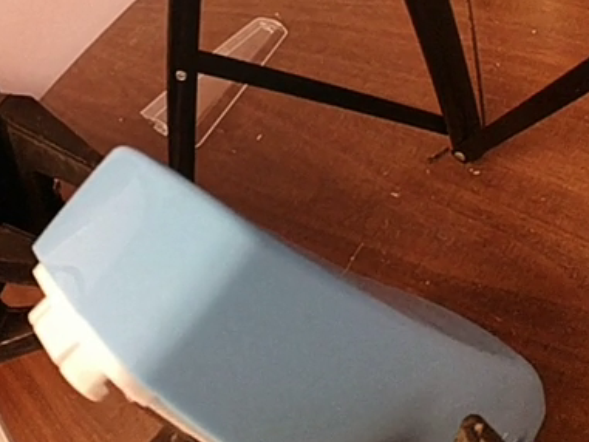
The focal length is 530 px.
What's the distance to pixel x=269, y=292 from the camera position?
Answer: About 72 mm
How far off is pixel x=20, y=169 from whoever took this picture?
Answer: About 176 mm
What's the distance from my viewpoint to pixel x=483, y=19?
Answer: About 343 mm
